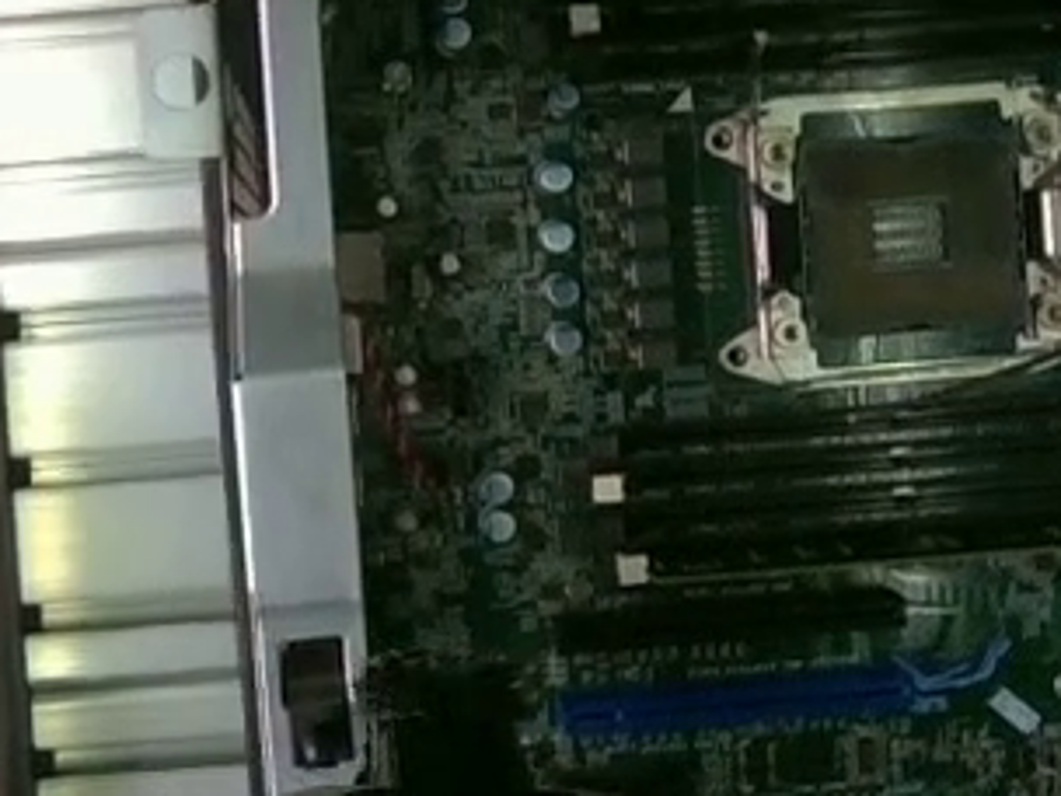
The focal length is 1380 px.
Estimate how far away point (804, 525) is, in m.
0.353
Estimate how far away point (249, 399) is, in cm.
20.4
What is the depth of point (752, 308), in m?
0.354
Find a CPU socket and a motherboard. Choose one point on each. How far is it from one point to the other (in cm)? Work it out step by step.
CPU socket: pixel (898, 225), depth ≈ 35.3 cm
Motherboard: pixel (898, 322), depth ≈ 35.4 cm
Offset in the image plane ≈ 2.5 cm
Depth offset = 35.4 - 35.3 = 0.1 cm
Total distance = √(offset in the image plane² + depth offset²) = √(2.5² + 0.1²) = 2.5 cm
